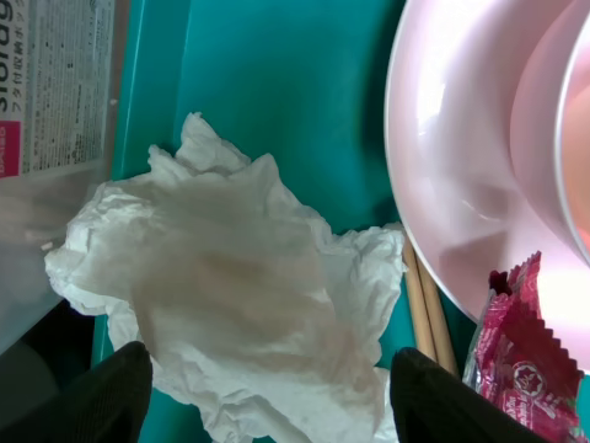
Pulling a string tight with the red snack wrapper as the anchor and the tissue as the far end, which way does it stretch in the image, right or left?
left
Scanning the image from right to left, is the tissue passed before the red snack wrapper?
no
